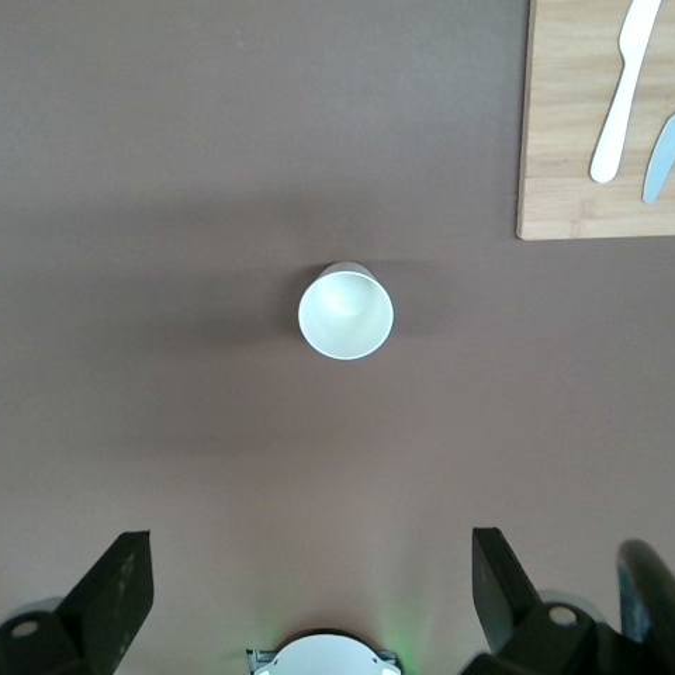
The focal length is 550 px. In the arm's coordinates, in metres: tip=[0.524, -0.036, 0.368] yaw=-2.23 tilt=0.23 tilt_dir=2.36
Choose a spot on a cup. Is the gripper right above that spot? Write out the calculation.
Cup: at (346, 312)
Where the gripper would land: (342, 279)
Offset right in the image ≈ 0.003 m
Offset up in the image ≈ -0.030 m
Image right, in the arm's axes = (cos(yaw), sin(yaw)) = (cos(-2.23), sin(-2.23)) = (-0.612, -0.790)
Image up, in the arm's axes = (-sin(yaw), cos(yaw)) = (0.790, -0.612)
Move = offset right · image right + offset up · image up = 0.003 · (-0.612, -0.790) + (-0.030) · (0.790, -0.612) = (-0.026, 0.016) m
Target = tip + move = (0.524, -0.036) + (-0.026, 0.016) = (0.498, -0.020) m
Length of the move = √((-0.026)² + 0.016²) = 0.031 m
Lined up (within 0.02 m)? 0.031 ≥ 0.02, so no
